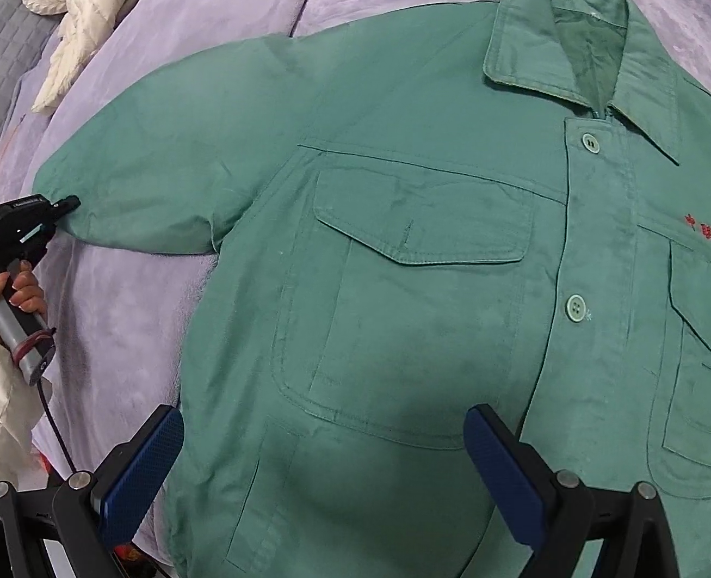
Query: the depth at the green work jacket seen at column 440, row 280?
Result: about 17.2 cm
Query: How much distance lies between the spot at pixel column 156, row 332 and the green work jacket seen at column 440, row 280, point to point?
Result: about 19.5 cm
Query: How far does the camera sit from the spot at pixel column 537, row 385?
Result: about 14.9 cm
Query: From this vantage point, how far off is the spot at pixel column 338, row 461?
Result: about 16.7 cm
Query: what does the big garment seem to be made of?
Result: woven fabric, maybe cotton
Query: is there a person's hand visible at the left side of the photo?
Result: yes, holding a gripper device
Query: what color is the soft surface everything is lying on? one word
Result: purple
